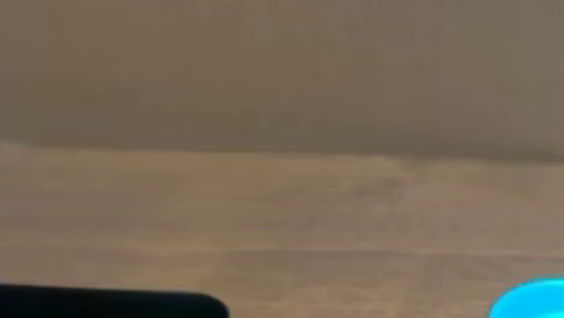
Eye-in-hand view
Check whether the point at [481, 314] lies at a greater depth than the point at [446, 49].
no
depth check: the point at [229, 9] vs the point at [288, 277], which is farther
the point at [229, 9]
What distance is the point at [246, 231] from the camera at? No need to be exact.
516 millimetres
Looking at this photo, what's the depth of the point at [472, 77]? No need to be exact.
576 millimetres
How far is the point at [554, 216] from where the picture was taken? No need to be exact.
497 millimetres
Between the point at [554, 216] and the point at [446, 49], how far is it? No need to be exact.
162 millimetres
